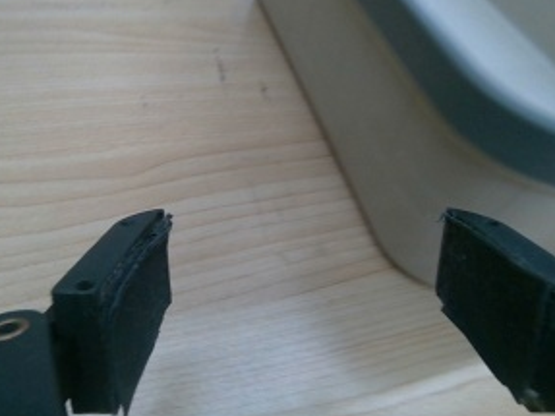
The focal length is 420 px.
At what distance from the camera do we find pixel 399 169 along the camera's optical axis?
0.152m

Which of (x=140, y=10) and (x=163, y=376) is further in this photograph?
(x=140, y=10)

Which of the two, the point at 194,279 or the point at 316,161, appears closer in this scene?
the point at 194,279

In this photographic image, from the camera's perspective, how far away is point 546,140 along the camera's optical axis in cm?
9.7

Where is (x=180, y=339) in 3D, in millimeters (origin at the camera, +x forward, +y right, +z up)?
(146, -34, -46)

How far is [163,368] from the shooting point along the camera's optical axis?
0.458 ft

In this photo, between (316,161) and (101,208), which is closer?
(101,208)

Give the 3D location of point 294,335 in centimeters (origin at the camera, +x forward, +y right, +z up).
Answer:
(15.3, 0.6, -4.7)

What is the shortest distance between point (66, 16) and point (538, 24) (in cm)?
30.2

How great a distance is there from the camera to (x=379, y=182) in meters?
0.168

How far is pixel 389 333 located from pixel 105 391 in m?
0.115

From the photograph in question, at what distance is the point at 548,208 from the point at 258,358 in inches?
4.06

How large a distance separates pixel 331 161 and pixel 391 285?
68mm

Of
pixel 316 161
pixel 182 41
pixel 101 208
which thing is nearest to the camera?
pixel 101 208

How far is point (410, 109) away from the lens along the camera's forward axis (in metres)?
0.138

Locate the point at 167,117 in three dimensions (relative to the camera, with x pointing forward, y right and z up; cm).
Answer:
(20.9, -5.5, 4.6)

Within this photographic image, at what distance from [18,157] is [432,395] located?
0.194 m

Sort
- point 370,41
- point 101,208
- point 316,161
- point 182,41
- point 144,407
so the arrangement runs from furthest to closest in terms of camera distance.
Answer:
1. point 182,41
2. point 316,161
3. point 101,208
4. point 370,41
5. point 144,407

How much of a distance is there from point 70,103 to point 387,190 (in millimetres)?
158

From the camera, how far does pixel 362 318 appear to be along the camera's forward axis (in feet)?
0.526

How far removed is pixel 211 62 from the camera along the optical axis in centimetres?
24.0

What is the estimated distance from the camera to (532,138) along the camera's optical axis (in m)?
0.098

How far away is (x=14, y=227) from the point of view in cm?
16.2
